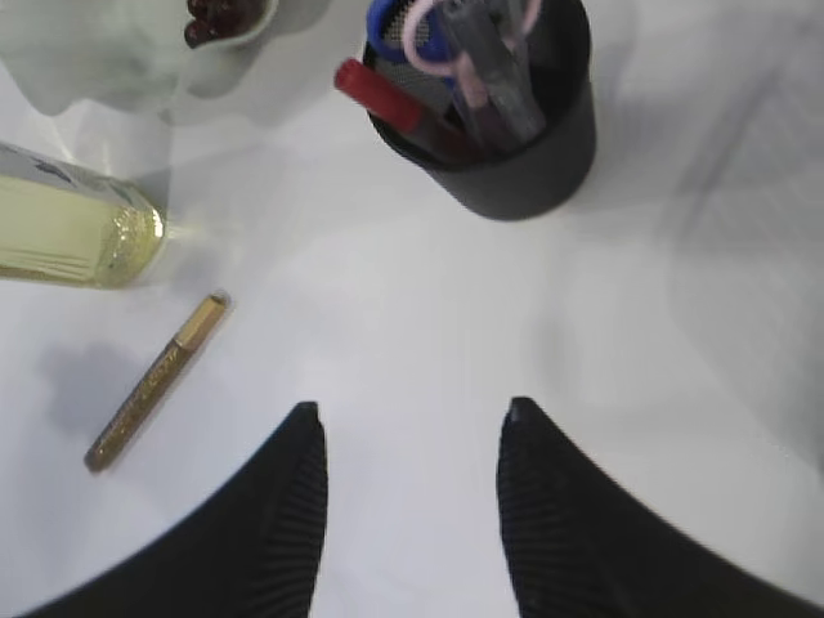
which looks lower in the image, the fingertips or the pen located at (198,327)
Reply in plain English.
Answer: The fingertips are lower in the image.
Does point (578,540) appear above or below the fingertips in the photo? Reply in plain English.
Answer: In the photo, point (578,540) is below the fingertips.
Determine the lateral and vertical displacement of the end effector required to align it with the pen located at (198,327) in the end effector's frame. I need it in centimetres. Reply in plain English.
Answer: The alignment correction needed for the pen located at (198,327) in the end effector's frame is 11.4 cm to the left and 9.6 cm down.
